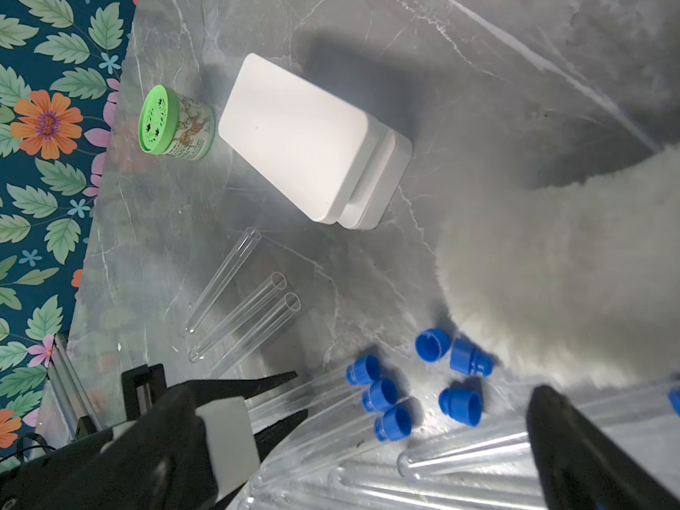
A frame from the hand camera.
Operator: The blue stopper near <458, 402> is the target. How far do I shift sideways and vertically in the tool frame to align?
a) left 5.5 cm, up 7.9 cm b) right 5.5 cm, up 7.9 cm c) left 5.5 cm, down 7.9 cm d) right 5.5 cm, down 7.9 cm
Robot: d
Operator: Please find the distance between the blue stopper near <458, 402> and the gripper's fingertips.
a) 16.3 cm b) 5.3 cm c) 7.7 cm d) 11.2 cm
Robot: d
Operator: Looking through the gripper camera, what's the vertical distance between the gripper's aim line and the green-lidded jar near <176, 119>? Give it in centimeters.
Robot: Up 0.4 cm.
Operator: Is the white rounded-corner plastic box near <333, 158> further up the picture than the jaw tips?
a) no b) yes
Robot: b
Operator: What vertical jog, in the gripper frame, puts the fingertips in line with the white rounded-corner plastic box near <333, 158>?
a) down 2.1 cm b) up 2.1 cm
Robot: b
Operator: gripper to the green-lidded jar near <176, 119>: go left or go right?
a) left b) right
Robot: a
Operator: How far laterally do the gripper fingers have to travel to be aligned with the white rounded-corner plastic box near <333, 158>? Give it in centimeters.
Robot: Left 1.2 cm.
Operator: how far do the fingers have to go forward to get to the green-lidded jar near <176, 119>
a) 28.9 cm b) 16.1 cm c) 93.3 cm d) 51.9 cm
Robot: a
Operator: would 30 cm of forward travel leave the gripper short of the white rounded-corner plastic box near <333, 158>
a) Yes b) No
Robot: b
